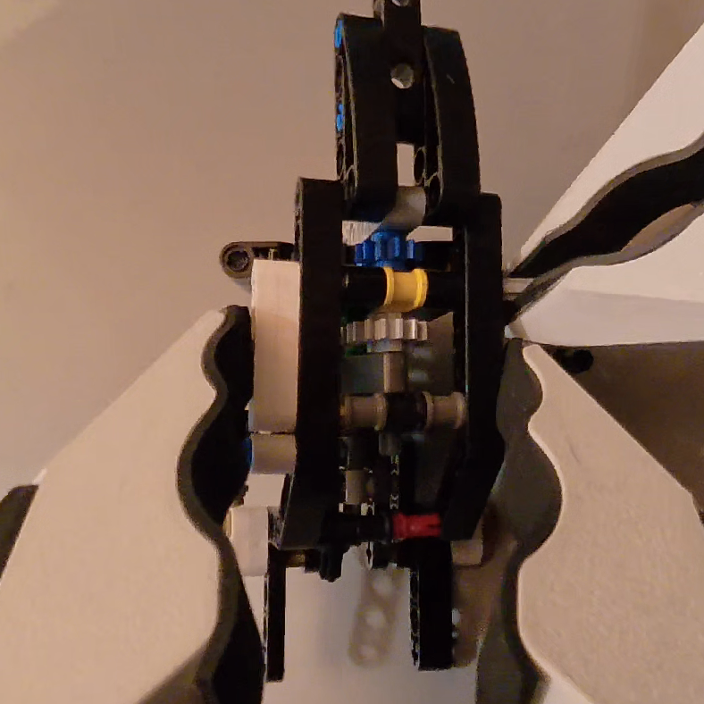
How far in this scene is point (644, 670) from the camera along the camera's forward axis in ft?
0.22

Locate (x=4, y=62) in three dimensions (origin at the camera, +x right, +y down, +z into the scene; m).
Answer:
(-0.124, -0.101, 0.274)

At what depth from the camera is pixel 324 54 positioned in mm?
237

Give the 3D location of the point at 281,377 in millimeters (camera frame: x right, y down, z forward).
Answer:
(-13, 6, 132)

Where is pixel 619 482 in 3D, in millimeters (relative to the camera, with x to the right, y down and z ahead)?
(36, 18, 94)

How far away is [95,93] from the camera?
0.26m

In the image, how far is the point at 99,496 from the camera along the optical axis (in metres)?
0.09

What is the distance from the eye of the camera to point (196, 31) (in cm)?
25.5

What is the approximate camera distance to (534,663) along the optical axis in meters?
0.07

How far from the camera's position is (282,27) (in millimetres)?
246

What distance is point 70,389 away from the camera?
0.727ft

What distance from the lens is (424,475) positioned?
14.5 cm
